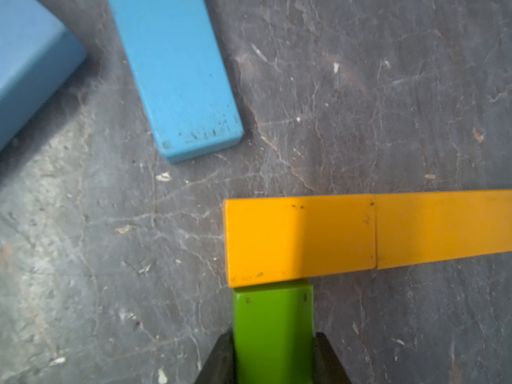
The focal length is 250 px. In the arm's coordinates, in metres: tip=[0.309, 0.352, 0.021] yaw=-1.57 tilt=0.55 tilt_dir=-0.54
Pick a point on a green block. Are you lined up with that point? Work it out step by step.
Green block: at (271, 312)
Going straight down, the gripper lands at: (275, 354)
Gap right in the image ~ -0.005 m
Gap up in the image ~ 0.018 m
Image right, in the arm's axes = (cos(yaw), sin(yaw)) = (cos(-1.57), sin(-1.57)) = (0.001, -1.000)
Image up, in the arm's axes = (-sin(yaw), cos(yaw)) = (1.000, 0.001)
Move = gap right * image right + gap up * image up = -0.005 * (0.001, -1.000) + 0.018 * (1.000, 0.001) = (0.018, 0.005) m
Goal = tip + move = (0.309, 0.352) + (0.018, 0.005) = (0.327, 0.357) m
Distance to move = sqrt(0.018**2 + 0.005**2) = 0.019 m
Lined up (within 0.02 m)? 0.019 < 0.02, so yes
